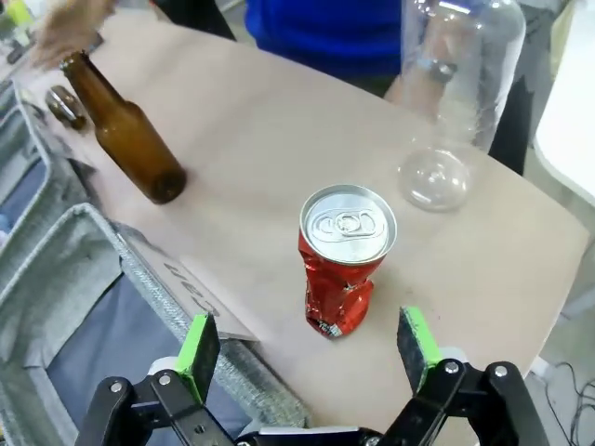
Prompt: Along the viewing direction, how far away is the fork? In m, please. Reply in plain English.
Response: I can't answer that: there isn't a fork in the photo.

Prompt: Work out how far the spot at pixel (68, 369) is from the camera's viewpoint. In m, please. Reply in plain English.
Response: It's roughly 0.280 m from the lens.

Prompt: Locate the upright crushed red metal can with one point.
Response: (346, 259)

